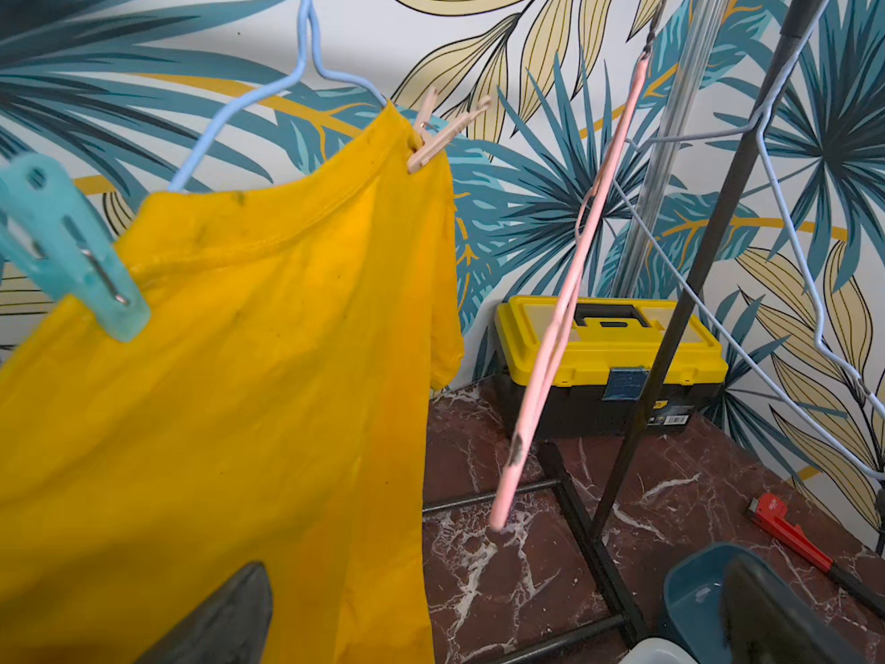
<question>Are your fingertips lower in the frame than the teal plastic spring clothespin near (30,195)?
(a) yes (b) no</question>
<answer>a</answer>
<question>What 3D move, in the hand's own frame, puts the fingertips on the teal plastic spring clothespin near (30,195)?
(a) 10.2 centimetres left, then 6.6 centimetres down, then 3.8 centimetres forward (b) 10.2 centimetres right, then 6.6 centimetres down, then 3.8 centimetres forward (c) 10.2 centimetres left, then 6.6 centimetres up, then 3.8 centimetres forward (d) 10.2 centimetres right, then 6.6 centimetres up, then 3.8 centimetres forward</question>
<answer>c</answer>
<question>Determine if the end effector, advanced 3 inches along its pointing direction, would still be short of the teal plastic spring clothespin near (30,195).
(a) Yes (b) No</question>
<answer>b</answer>
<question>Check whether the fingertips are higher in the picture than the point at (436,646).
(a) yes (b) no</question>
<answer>a</answer>
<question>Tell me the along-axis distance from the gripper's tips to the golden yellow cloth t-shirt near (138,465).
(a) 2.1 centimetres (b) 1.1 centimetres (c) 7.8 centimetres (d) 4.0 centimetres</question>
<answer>d</answer>
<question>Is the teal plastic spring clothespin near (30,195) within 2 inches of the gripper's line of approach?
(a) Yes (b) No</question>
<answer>b</answer>
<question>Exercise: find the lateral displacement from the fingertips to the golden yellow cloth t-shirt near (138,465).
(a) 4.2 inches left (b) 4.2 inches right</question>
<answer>a</answer>
